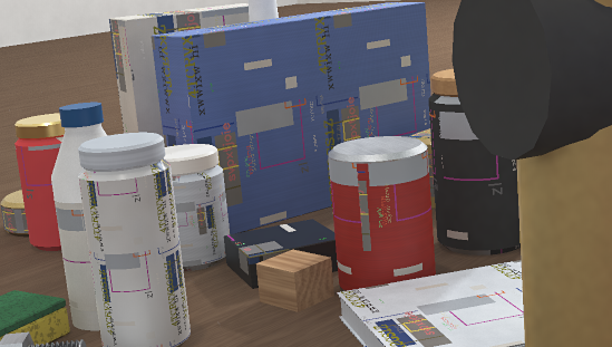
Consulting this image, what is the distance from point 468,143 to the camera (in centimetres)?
78.2

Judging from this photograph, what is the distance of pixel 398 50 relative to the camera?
1.02m

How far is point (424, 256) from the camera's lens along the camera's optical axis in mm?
725

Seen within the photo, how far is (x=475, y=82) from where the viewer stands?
1.477ft

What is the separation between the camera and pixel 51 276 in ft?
2.81

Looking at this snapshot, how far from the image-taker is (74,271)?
71.4 centimetres

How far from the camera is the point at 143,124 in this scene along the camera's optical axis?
1.02m

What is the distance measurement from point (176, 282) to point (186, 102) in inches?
10.55

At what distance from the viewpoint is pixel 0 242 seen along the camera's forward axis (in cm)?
97.9

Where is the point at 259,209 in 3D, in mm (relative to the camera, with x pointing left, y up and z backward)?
(45, -34, -945)

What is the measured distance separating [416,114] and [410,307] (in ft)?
1.40

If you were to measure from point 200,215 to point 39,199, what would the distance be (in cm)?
18.4

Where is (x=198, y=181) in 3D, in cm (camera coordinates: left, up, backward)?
(8.9, -0.6, -81.7)

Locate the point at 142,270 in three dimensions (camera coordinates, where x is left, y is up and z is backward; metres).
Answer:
(0.106, -0.063, -0.640)

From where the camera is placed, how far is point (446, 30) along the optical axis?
106.96 inches
